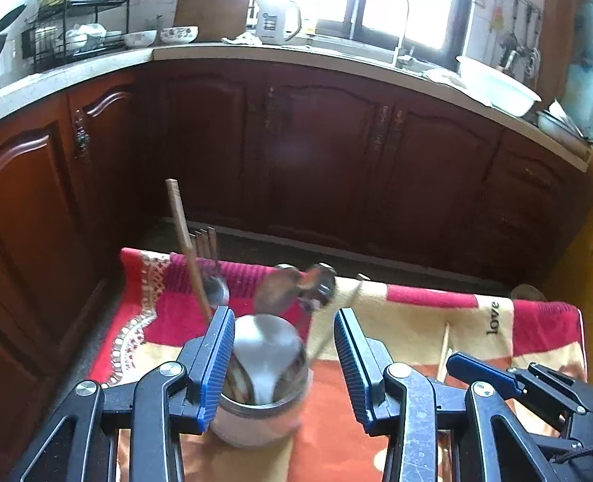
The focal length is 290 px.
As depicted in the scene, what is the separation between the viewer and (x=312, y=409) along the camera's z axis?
288mm

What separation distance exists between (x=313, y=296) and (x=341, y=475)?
20.9cm

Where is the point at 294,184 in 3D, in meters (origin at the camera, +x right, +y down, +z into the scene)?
(-0.005, -0.199, 1.021)

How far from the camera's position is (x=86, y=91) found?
52.9cm

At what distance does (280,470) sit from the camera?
22.8cm

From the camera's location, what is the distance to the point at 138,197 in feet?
3.160

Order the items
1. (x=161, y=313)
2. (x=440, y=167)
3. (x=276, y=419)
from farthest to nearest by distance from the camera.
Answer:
(x=440, y=167) → (x=161, y=313) → (x=276, y=419)

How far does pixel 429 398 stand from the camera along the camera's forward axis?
0.065m

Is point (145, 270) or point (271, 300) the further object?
point (145, 270)

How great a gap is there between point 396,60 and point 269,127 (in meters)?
0.651

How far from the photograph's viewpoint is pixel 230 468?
22.1 cm

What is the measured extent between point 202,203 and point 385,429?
3.757ft

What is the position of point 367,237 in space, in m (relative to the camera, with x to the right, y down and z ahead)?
(0.280, -0.014, 1.125)

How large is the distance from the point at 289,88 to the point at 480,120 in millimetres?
624

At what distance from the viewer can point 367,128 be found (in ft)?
2.794

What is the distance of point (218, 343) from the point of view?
9.4cm

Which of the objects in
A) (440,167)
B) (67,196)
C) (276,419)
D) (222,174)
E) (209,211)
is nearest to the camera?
(276,419)

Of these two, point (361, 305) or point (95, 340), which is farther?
point (95, 340)

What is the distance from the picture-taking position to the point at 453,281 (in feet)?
3.881

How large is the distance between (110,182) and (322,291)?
33.24 inches

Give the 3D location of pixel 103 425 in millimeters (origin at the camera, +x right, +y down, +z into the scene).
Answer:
(-56, 54, 58)

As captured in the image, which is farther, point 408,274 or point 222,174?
point 408,274

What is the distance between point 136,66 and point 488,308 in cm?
108.3
